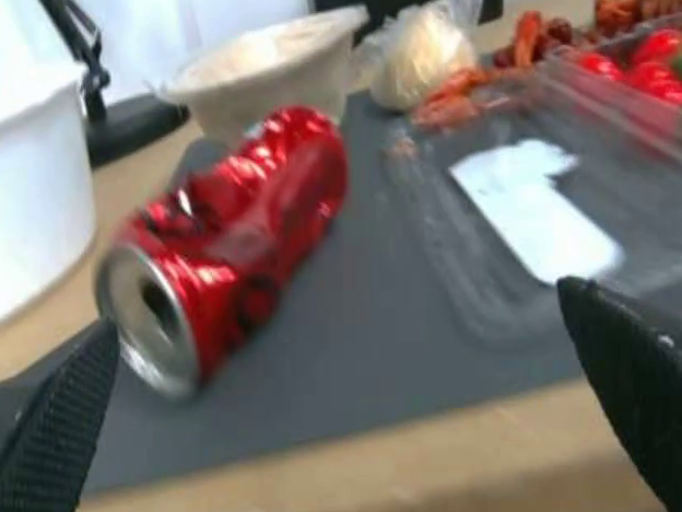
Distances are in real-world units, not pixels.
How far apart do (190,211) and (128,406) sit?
69 millimetres

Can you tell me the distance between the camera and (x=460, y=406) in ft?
0.624

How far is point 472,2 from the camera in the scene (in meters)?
0.514

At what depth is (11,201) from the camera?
0.298 meters

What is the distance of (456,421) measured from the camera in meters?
0.186

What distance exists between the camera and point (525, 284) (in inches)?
8.83

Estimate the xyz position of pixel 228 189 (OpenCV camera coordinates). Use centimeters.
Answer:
(-5.2, -2.3, 24.3)

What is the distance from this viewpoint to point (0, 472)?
73mm

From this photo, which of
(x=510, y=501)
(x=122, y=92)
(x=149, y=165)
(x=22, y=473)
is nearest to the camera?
(x=22, y=473)

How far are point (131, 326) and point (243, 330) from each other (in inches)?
1.88

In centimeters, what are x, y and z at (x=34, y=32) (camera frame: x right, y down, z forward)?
(-42.6, -23.3, 70.1)

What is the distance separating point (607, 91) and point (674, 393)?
24.2 cm

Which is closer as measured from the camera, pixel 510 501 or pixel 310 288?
pixel 510 501

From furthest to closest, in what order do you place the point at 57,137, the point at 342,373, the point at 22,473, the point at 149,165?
1. the point at 149,165
2. the point at 57,137
3. the point at 342,373
4. the point at 22,473

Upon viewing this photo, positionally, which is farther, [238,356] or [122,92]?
[122,92]

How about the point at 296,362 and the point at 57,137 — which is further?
the point at 57,137

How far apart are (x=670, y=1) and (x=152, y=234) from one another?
0.380 metres

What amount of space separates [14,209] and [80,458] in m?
0.258

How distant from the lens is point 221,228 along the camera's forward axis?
0.228 meters

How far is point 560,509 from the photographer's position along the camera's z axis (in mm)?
173

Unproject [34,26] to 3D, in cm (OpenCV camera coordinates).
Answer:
(-42.4, -23.8, 69.9)

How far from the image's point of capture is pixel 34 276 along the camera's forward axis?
32.3 centimetres
